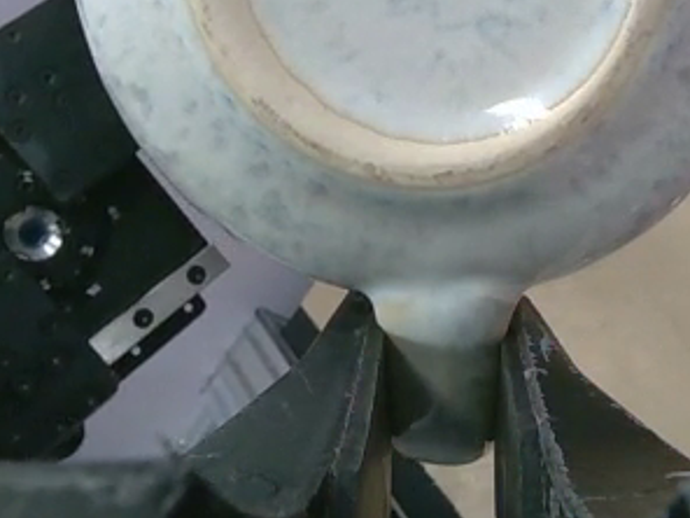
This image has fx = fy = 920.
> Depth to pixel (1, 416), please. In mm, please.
About 258 millimetres.
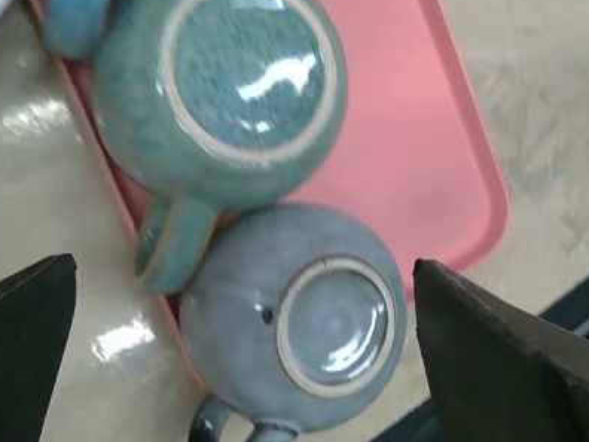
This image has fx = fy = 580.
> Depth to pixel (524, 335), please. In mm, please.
About 95 millimetres.
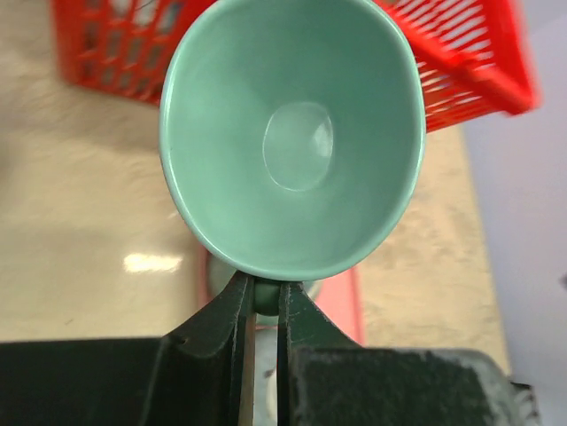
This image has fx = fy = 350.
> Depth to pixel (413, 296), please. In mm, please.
About 547 millimetres.
